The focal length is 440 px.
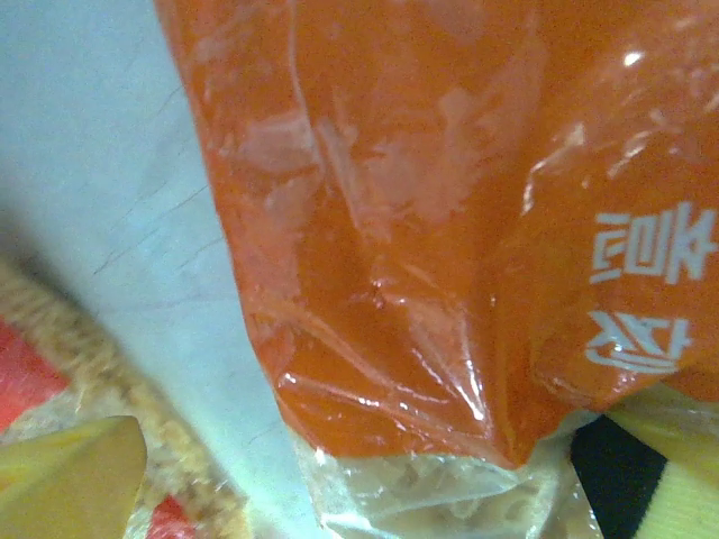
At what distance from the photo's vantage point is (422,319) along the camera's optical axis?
3.26 inches

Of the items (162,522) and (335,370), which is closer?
(335,370)

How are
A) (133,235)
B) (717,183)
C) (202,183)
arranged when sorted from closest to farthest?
(717,183), (202,183), (133,235)

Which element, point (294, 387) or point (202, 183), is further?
point (202, 183)

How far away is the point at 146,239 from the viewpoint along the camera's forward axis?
0.497ft

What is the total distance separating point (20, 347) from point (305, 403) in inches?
5.05

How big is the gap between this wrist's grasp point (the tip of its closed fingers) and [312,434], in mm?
10

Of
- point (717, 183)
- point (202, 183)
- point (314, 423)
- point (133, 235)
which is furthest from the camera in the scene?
point (133, 235)

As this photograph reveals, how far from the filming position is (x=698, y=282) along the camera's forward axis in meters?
0.07

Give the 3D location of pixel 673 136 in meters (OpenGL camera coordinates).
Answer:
(0.052, 0.022, -0.072)

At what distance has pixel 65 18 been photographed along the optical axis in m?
0.13

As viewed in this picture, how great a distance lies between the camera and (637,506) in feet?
0.24

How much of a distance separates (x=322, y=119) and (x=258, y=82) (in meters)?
0.02

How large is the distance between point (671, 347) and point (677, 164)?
0.03 meters

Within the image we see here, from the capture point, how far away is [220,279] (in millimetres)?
143

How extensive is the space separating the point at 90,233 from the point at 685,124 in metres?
0.18

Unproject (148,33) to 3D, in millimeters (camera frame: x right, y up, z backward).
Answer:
(-57, 66, -121)

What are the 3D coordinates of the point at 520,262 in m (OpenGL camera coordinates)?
(0.030, 0.002, -0.079)

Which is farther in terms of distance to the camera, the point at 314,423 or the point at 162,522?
the point at 162,522

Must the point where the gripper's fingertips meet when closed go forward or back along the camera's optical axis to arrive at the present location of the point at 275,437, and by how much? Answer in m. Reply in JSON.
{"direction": "forward", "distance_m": 0.067}

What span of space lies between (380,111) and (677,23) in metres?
0.05

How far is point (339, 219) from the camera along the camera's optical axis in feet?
0.30

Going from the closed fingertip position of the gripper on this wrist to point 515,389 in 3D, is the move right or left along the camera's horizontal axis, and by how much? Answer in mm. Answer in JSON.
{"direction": "right", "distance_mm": 28}

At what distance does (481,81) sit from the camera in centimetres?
7.9

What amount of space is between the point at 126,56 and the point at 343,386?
114 mm

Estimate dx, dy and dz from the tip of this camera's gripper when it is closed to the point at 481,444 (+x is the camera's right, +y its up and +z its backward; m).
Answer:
(0.022, 0.003, 0.012)

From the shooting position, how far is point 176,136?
5.12 inches
